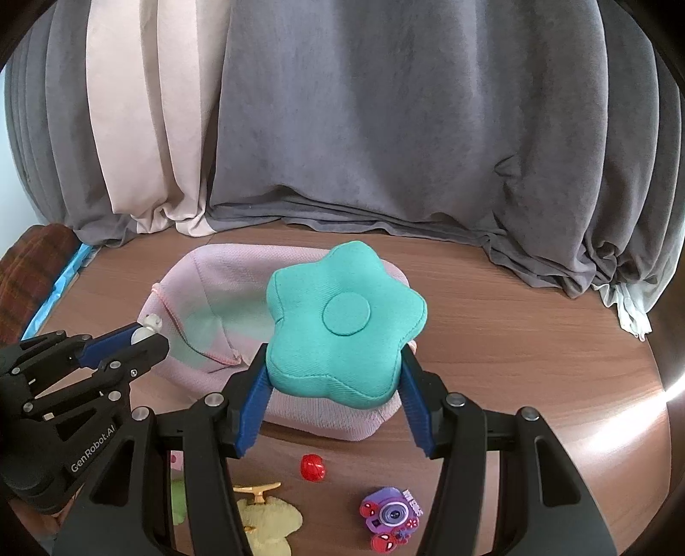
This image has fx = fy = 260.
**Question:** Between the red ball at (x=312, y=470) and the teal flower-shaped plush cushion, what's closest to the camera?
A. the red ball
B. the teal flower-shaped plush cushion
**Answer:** B.

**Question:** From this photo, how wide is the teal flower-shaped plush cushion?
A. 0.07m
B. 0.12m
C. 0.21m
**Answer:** A.

